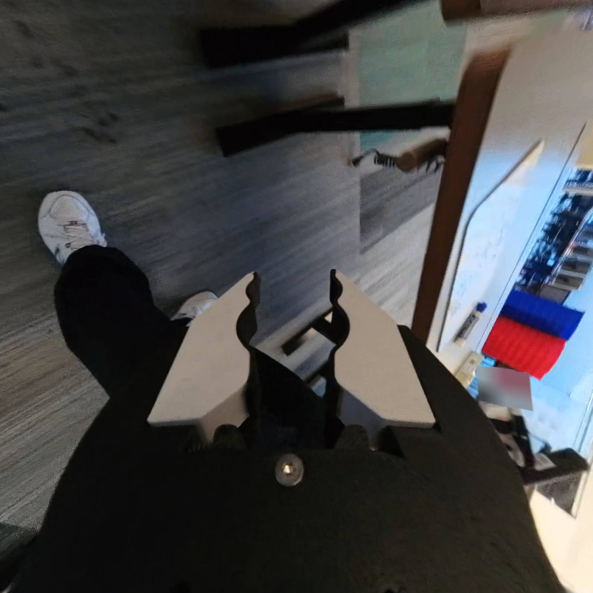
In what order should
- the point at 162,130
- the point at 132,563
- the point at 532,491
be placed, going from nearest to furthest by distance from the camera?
1. the point at 132,563
2. the point at 162,130
3. the point at 532,491

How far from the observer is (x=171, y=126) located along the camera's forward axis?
684 millimetres

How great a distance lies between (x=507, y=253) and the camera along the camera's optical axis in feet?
1.883

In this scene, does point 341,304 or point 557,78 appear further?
point 557,78

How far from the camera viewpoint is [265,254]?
3.516 ft

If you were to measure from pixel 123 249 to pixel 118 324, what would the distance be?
453 millimetres

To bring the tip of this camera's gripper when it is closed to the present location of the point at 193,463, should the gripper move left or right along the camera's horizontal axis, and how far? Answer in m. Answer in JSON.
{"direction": "left", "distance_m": 0.021}

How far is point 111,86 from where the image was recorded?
580mm

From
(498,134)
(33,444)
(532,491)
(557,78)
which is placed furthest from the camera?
(532,491)

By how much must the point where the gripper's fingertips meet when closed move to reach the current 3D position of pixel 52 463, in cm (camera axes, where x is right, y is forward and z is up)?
(-82.2, 68.6, -57.8)

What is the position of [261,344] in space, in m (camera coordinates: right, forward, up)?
(-0.181, 1.288, -0.249)

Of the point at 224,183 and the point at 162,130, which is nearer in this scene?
the point at 162,130

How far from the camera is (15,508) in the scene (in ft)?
2.692

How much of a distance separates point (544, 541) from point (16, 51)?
6284 mm

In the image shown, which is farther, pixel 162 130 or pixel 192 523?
pixel 162 130

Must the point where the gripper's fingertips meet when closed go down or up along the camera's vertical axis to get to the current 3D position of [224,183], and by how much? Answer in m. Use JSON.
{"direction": "up", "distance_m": 0.365}

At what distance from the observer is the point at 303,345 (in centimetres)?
154.9

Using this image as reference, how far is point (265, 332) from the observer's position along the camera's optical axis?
4.167ft

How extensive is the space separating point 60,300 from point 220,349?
52.0cm

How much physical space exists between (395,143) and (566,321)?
392.7cm

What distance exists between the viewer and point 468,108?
0.227 meters

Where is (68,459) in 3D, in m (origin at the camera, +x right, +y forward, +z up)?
(-0.797, 0.870, -0.571)

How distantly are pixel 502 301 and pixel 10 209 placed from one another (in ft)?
4.985

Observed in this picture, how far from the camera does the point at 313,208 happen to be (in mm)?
1143

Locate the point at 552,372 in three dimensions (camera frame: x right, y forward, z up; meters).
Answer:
(4.637, 4.514, -1.381)

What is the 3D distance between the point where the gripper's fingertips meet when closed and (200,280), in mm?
852

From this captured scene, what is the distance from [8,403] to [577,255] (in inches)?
211.66
